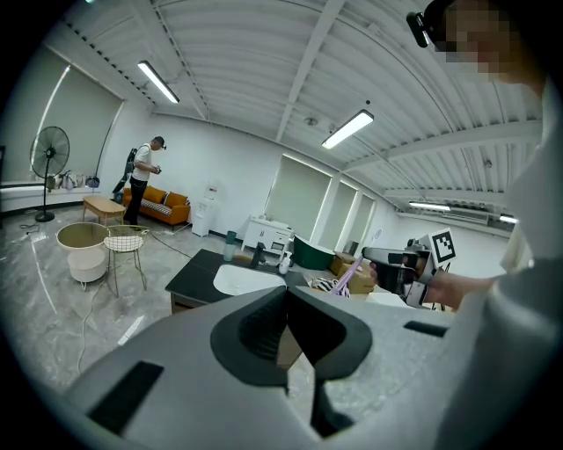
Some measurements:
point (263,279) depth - 32.2 in
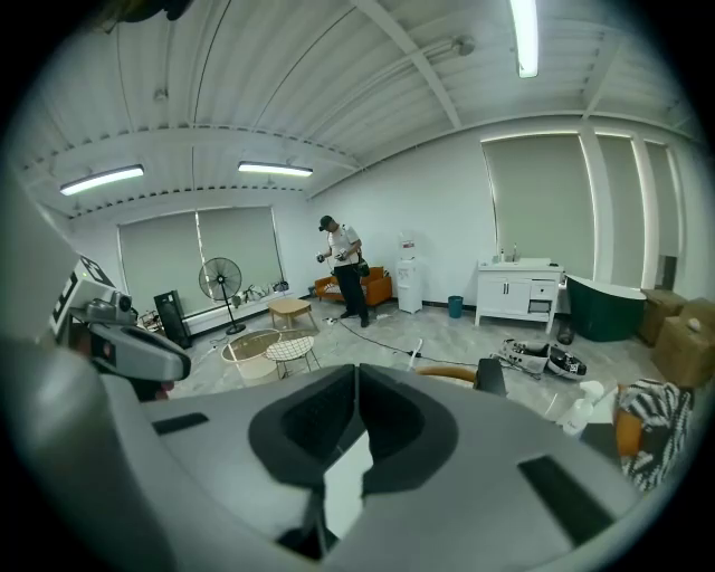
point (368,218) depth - 124.1 in
